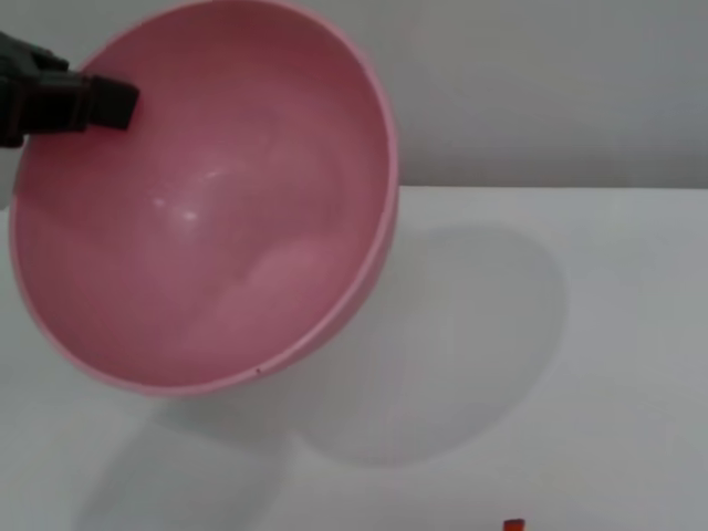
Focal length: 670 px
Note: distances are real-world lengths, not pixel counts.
[INFO] straight-line distance the spot at column 75, row 304 to the spot at column 685, row 364: 283 millimeters.
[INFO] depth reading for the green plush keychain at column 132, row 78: Not visible.
[INFO] bowl in view: Yes.
